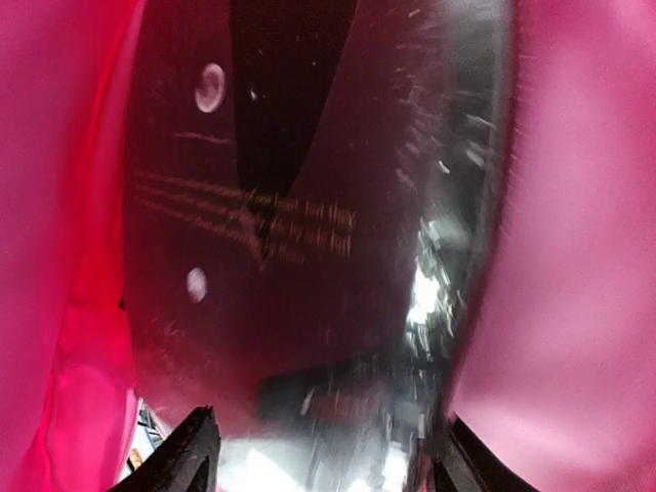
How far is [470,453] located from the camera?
65 millimetres

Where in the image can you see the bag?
(574, 255)

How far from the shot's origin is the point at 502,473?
5.7 centimetres

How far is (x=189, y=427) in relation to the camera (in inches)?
3.12

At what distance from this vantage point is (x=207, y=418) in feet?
0.293

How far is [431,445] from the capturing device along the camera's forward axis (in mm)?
84

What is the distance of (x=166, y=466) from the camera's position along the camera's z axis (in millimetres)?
63

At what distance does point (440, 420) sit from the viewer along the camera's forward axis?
0.277ft
